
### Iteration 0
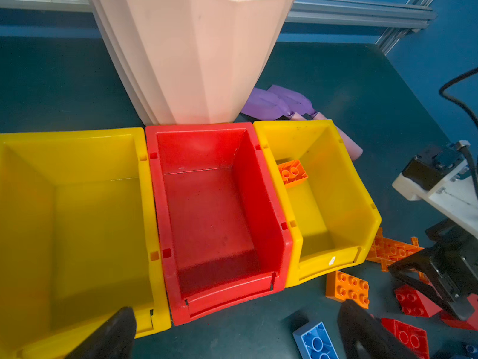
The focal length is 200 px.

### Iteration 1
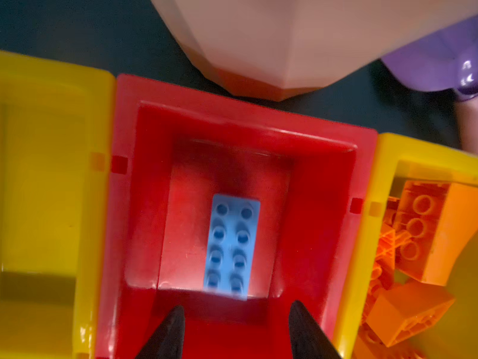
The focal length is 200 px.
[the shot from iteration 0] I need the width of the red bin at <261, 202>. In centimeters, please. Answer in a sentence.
My estimate is 11.9 cm.
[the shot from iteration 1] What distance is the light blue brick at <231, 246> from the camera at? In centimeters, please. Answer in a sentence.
It's 13.3 cm away.
